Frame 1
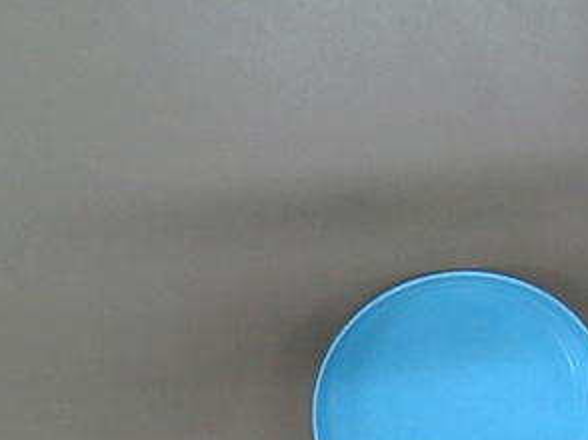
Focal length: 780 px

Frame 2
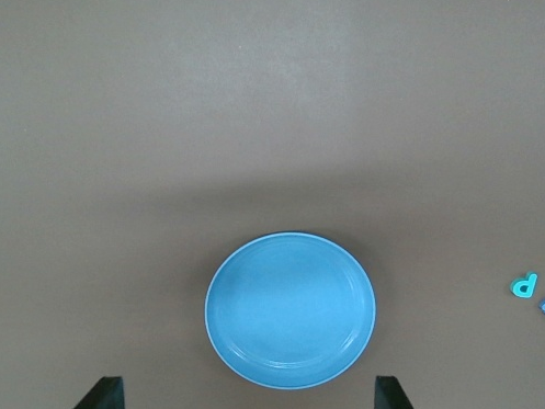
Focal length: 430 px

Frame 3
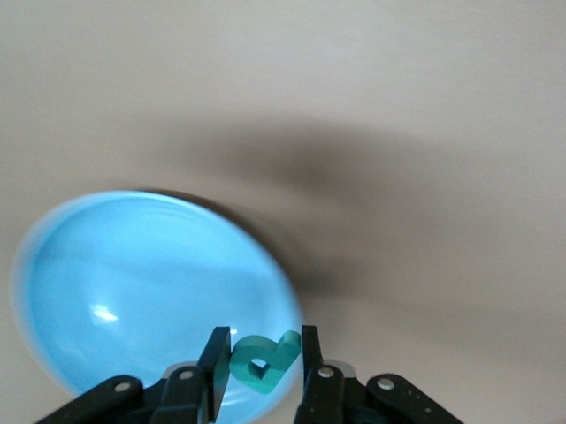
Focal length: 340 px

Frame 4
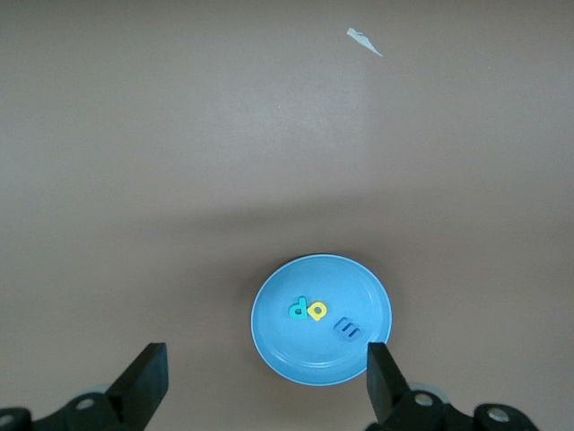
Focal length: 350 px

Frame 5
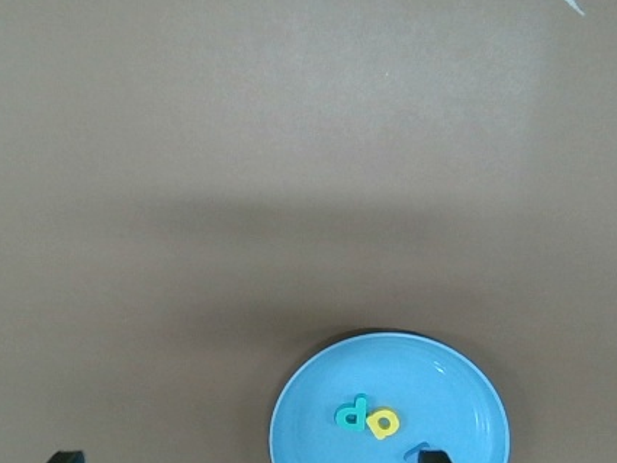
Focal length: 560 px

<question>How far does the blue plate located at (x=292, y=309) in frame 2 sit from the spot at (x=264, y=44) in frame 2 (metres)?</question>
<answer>0.300</answer>
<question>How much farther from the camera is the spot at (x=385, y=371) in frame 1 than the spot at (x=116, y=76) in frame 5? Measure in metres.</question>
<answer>0.070</answer>
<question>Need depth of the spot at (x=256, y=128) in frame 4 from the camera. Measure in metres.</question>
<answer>0.459</answer>
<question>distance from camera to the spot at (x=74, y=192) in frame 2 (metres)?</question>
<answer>0.479</answer>
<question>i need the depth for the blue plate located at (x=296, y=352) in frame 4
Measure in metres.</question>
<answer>0.510</answer>
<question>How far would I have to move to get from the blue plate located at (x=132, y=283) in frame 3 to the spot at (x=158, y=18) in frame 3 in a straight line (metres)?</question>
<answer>0.176</answer>
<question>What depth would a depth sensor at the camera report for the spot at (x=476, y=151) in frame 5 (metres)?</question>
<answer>0.442</answer>
